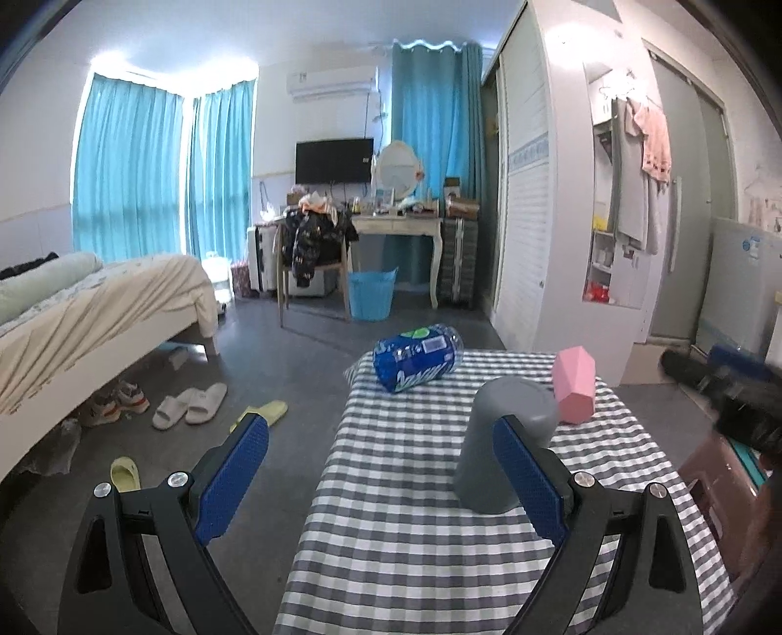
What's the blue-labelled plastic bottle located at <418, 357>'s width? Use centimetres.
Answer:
7.1
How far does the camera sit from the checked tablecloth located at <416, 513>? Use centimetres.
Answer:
21.4
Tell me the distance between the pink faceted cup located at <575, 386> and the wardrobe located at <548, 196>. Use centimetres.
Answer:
109.9
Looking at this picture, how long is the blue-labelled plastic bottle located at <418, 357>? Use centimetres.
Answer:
12.1
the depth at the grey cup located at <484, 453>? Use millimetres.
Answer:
195
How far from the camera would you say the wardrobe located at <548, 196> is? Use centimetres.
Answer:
103.8
